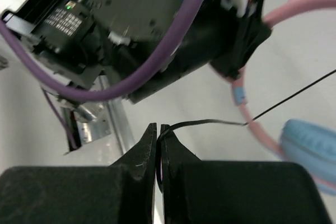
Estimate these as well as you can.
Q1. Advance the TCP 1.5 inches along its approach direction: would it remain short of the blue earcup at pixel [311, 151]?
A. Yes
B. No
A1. B

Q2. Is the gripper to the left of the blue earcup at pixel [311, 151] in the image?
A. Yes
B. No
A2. A

